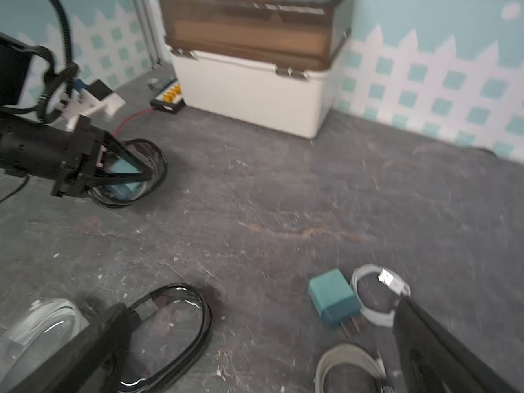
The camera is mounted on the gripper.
The axial distance from the jaws to the small teal-green cube plug adapter is 136 mm.
Measured left/right from the fingertips, the small teal-green cube plug adapter sits 80 mm to the right.
